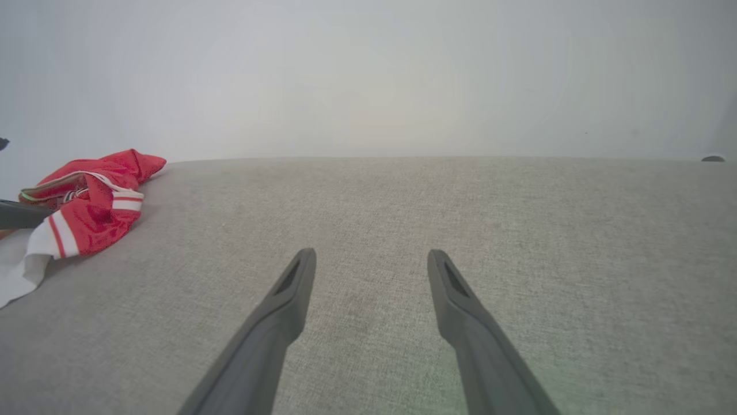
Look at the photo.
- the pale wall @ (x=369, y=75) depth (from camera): 481 millimeters.
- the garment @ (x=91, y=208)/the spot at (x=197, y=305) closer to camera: The spot at (x=197, y=305).
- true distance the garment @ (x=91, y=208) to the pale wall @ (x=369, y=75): 408 millimeters.
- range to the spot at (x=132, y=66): 622 millimeters.
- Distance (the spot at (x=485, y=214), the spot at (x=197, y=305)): 202 millimeters.
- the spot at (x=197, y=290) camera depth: 191 millimeters.
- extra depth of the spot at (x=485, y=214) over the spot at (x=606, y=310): 71 millimeters.
